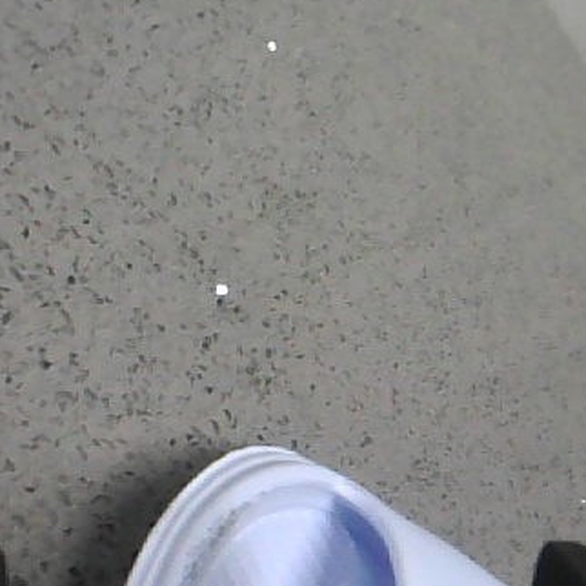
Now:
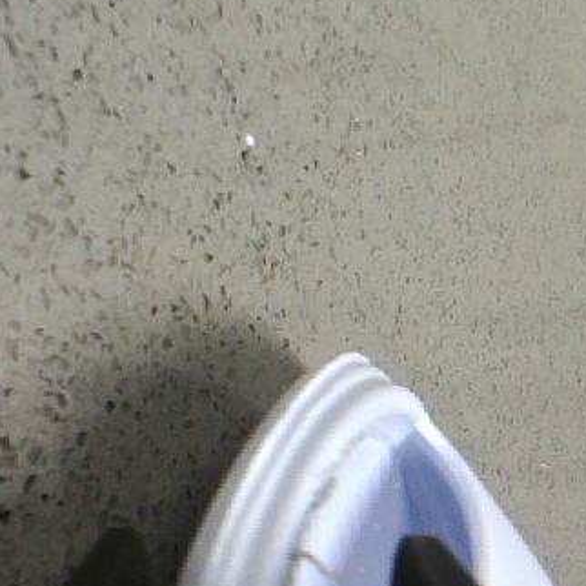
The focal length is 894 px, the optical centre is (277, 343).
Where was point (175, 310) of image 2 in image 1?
[190, 438]
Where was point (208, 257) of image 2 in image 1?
[208, 389]
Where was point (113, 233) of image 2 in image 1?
[125, 390]
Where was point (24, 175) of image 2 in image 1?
[47, 364]
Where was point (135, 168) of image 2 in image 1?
[132, 336]
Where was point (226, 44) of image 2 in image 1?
[185, 222]
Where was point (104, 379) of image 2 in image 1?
[143, 505]
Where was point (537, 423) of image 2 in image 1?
[565, 463]
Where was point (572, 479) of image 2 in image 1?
out of view
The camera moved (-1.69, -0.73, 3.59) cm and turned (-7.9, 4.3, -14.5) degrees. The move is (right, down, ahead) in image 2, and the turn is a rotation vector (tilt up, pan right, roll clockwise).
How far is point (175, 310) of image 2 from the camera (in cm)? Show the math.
In image 1: (190, 438)
Lens distortion: small
Without the rotation = (190, 438) rotated by (7.9, -4.3, 14.5) degrees = (117, 282)
Shift in x = 117 - 175 = -58 px
Pixels from centre = 117 - 277 = -160 px
Depth = (focal length · move right - pixels from centre · move ahead) / shift = (894 · (-1.69) - (-160) · 3.59) / (-58) = (-1510.86 - (-574.4)) / (-58) = -936.46 / (-58) = 16.1 cm
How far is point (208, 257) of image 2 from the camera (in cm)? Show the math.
In image 1: (208, 389)
Lens distortion: small
Without the rotation = (208, 389) rotated by (7.9, -4.3, 14.5) degrees = (146, 239)
Shift in x = 146 - 208 = -62 px
Pixels from centre = 146 - 277 = -131 px
Depth = (focal length · move right - pixels from centre · move ahead) / shift = (894 · (-1.69) - (-131) · 3.59) / (-62) = (-1510.86 - (-470.29)) / (-62) = -1040.57 / (-62) = 16.8 cm
